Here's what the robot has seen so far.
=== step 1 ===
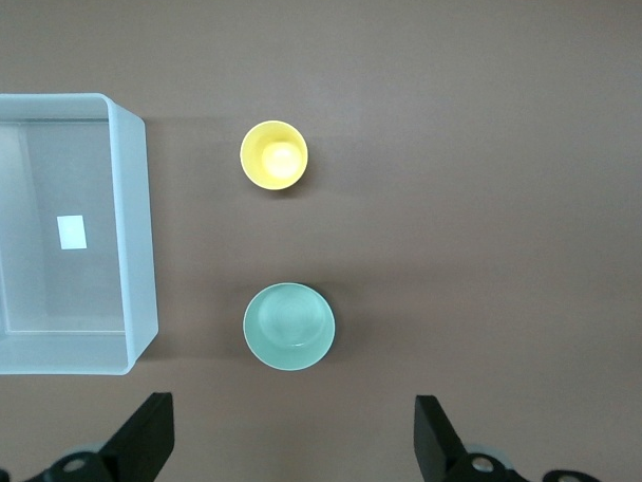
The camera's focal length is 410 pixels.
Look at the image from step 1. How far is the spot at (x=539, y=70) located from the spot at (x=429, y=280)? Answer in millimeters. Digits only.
310
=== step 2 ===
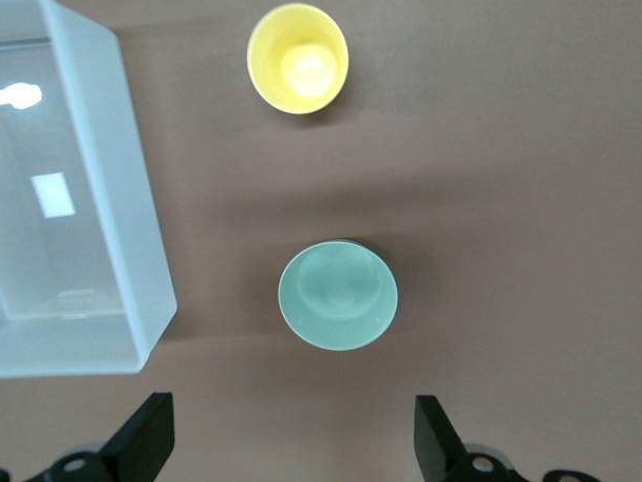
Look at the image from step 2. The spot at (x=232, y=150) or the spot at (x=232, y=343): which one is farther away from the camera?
spot at (x=232, y=343)
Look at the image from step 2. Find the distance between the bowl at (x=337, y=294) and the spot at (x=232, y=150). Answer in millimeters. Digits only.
191
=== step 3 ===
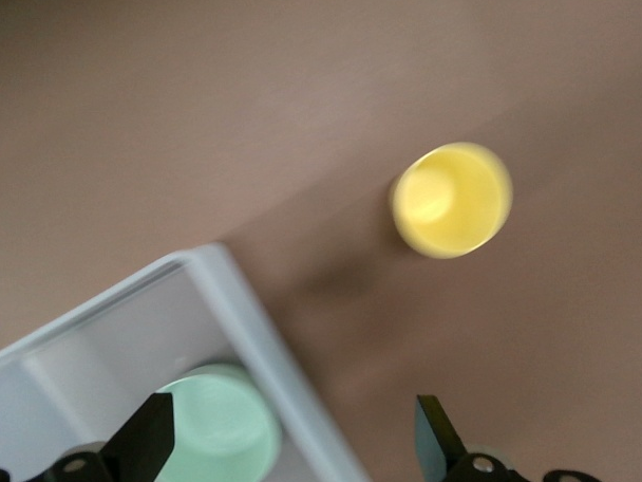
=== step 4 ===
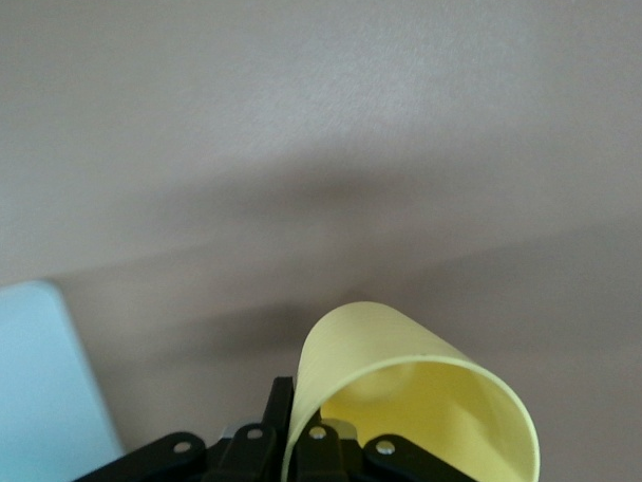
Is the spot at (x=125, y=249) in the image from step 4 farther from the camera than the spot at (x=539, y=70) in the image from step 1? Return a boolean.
False
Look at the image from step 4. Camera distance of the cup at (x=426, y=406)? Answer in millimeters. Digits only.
192
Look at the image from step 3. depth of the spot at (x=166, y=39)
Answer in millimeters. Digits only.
348
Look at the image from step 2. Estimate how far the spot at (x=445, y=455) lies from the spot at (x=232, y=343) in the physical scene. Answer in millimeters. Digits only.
408
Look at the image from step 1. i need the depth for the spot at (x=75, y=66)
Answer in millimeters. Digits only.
536
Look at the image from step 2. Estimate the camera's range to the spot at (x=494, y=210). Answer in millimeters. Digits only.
418
